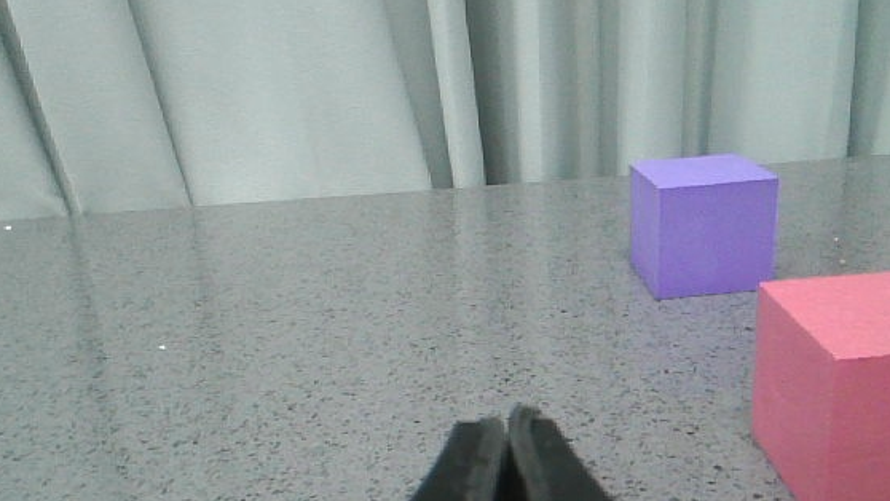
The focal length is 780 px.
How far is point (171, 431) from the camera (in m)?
0.313
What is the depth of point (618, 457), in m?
0.276
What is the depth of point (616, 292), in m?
0.418
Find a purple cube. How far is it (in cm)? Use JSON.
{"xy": [704, 213], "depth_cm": 38.9}
